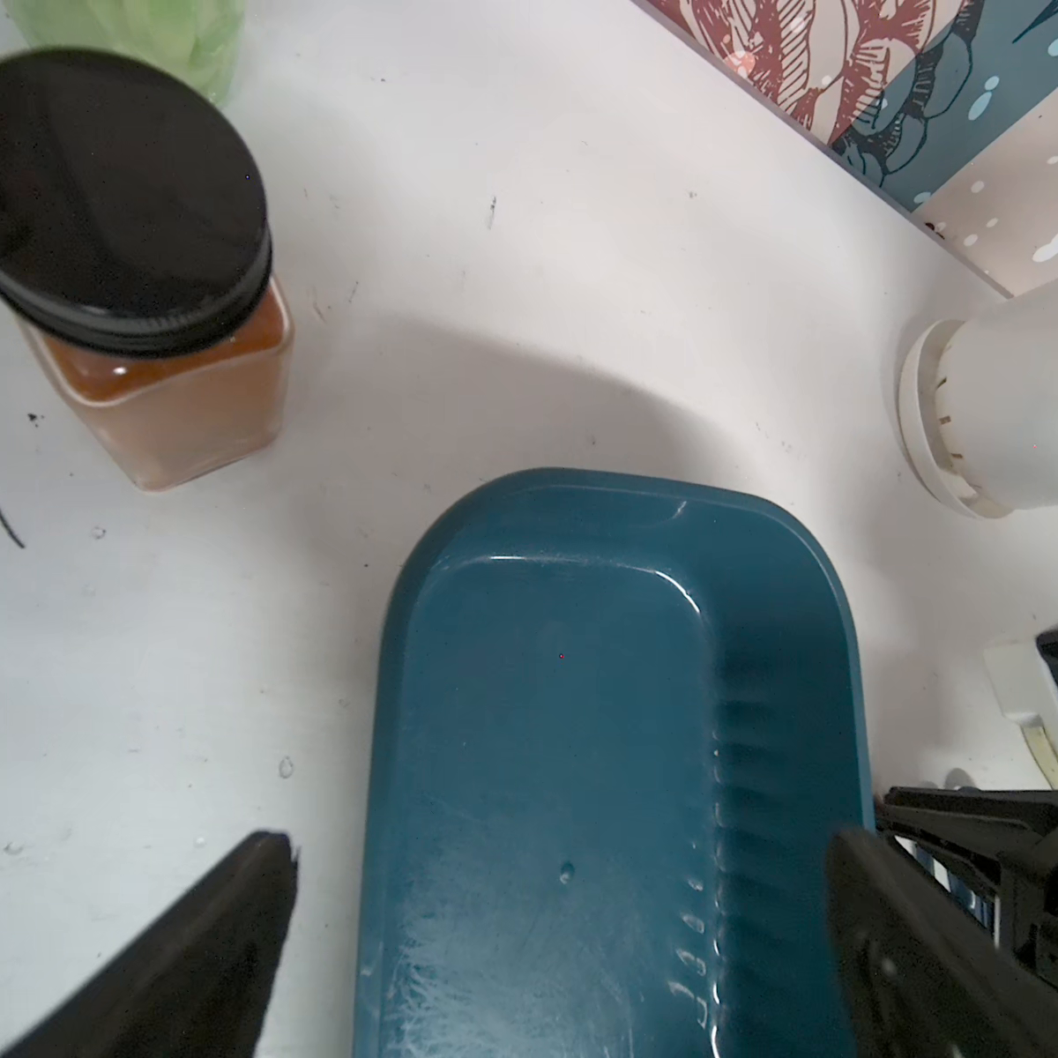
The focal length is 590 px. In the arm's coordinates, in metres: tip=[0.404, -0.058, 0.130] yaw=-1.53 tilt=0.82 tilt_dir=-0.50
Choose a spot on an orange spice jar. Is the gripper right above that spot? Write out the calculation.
Orange spice jar: at (98, 174)
Spot straight below the gripper: (392, 749)
Error right in the image: about -0.074 m
Error up in the image: about 0.097 m
Image right, in the arm's axes = (cos(yaw), sin(yaw)) = (cos(-1.53), sin(-1.53)) = (0.041, -0.999)
Image up, in the arm's axes = (-sin(yaw), cos(yaw)) = (0.999, 0.041)
Move = error right * image right + error up * image up = -0.074 * (0.041, -0.999) + 0.097 * (0.999, 0.041) = (0.094, 0.078) m
Target = tip + move = (0.404, -0.058) + (0.094, 0.078) = (0.498, 0.020) m
Length of the move = sqrt(0.094^2 + 0.078^2) = 0.122 m
Lined up (within 0.02 m)? 0.122 >= 0.02, so no
